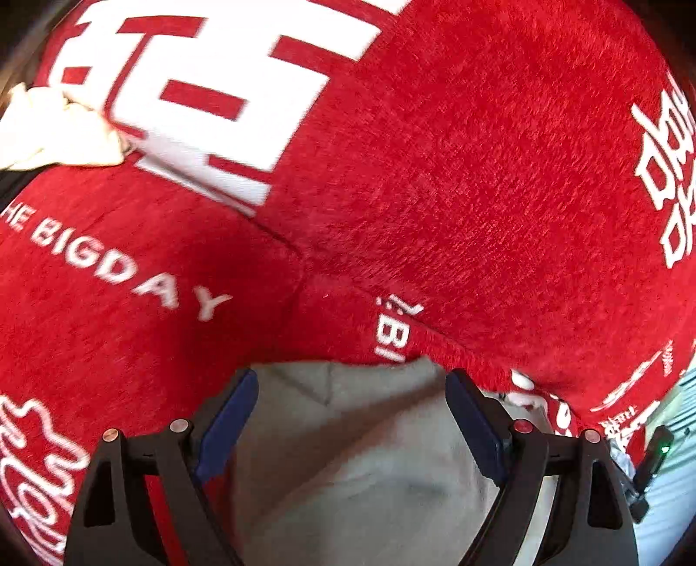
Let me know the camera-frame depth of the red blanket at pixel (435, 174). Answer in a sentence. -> The estimated depth of the red blanket at pixel (435, 174) from the camera is 0.165 metres.
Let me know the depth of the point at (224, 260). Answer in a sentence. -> The estimated depth of the point at (224, 260) from the camera is 0.201 metres.
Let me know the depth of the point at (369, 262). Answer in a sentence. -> The estimated depth of the point at (369, 262) from the camera is 0.219 metres.
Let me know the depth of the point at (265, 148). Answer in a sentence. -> The estimated depth of the point at (265, 148) from the camera is 0.150 metres.
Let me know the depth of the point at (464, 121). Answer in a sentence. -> The estimated depth of the point at (464, 121) from the camera is 0.139 metres.
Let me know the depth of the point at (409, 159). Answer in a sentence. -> The estimated depth of the point at (409, 159) from the camera is 0.160 metres.
